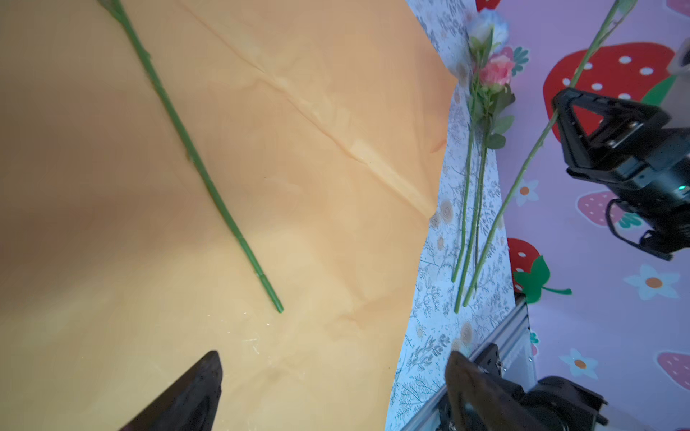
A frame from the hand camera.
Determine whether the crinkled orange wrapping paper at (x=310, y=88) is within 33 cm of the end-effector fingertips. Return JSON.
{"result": true}
